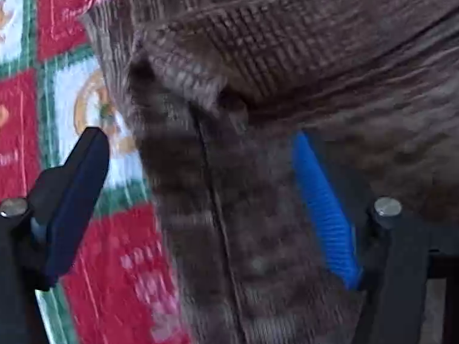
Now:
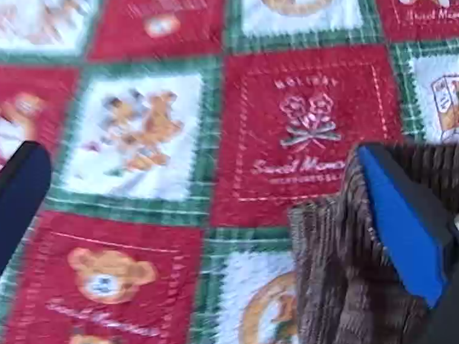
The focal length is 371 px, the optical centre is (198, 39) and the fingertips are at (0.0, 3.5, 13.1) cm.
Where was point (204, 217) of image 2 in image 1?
[34, 59]
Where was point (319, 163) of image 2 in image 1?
out of view
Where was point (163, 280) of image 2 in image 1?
[15, 114]
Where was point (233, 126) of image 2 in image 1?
out of view
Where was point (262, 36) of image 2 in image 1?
out of view
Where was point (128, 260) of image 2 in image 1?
out of view
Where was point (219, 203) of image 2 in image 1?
[42, 46]
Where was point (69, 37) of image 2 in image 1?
out of view
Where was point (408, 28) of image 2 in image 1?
out of view
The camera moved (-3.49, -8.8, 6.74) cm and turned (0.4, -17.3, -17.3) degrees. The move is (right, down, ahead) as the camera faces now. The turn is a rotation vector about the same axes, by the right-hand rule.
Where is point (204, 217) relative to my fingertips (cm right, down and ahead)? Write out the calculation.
Same point in image 1: (34, 59)
Lens distortion: too large to triangulate
Depth by eye ~ 15.6 cm
Right of the camera ~ 0.3 cm
Down from the camera ~ 8.1 cm
Offset = (right, down, depth) - fingertips = (0.3, 8.1, 15.6) - (0.0, 3.5, 13.1) = (0.3, 4.6, 2.5) cm
Between the fingers? no
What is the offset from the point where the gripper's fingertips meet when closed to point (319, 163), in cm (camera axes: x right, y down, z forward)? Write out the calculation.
Same point in image 1: out of view, so can't triangulate
Depth by eye ~ 16.0 cm
Right of the camera ~ 5.6 cm
Down from the camera ~ 5.8 cm
Offset = (right, down, depth) - fingertips = (5.6, 5.8, 16.0) - (0.0, 3.5, 13.1) = (5.6, 2.3, 2.9) cm
Between the fingers? no
